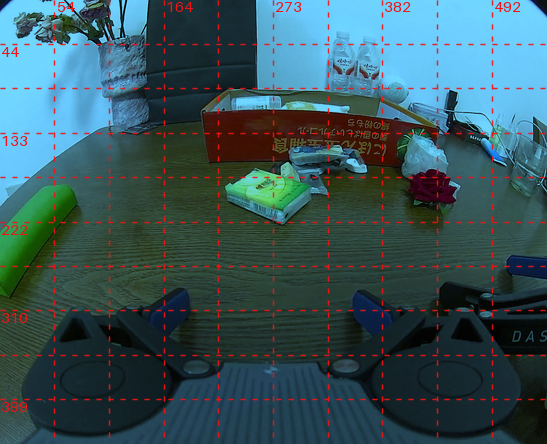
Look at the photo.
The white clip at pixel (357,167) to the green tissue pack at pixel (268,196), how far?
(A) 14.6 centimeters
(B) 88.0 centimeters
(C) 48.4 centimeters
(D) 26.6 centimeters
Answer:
(A) 14.6 centimeters
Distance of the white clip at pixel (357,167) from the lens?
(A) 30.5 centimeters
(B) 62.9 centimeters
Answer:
(A) 30.5 centimeters
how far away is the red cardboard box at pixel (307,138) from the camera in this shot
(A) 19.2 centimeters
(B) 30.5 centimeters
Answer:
(B) 30.5 centimeters
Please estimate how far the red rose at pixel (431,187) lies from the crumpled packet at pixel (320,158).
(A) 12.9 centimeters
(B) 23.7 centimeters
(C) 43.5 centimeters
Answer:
(A) 12.9 centimeters
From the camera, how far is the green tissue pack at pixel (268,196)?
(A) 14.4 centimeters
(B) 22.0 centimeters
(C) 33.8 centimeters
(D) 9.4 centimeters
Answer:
(B) 22.0 centimeters
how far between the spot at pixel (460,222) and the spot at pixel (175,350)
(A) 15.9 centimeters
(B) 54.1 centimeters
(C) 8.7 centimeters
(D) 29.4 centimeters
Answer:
(D) 29.4 centimeters
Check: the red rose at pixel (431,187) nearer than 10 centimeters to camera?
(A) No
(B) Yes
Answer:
(A) No
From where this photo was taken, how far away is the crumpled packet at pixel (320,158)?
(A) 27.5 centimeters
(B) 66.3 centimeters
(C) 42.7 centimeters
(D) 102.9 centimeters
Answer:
(A) 27.5 centimeters
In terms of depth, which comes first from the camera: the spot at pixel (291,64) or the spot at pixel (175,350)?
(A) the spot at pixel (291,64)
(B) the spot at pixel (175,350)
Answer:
(B) the spot at pixel (175,350)
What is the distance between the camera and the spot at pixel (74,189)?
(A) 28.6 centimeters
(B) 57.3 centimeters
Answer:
(A) 28.6 centimeters
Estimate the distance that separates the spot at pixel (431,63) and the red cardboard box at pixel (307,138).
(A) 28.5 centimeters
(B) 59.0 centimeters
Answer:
(B) 59.0 centimeters
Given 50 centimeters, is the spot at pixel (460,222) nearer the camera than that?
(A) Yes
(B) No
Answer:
(A) Yes
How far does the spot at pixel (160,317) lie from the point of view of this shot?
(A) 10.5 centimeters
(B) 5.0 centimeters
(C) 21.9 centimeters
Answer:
(A) 10.5 centimeters
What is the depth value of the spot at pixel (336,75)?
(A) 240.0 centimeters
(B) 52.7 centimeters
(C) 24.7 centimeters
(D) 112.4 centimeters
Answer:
(B) 52.7 centimeters
